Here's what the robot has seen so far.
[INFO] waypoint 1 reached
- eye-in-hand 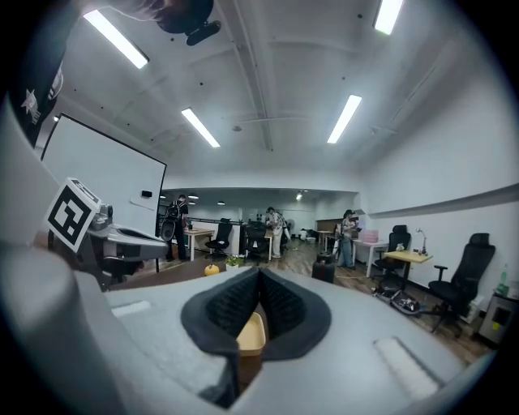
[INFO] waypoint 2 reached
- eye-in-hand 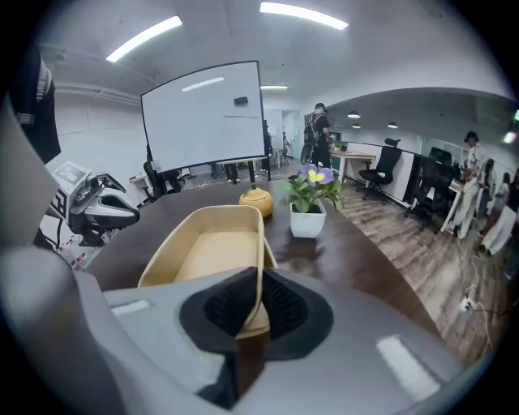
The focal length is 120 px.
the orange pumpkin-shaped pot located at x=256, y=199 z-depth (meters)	0.31
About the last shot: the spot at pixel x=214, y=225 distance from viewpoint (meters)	0.20
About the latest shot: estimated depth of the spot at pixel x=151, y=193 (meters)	1.55
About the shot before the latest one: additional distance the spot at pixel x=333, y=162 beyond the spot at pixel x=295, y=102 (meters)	1.34
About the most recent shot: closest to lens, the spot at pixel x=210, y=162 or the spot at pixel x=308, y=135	spot at pixel x=210, y=162
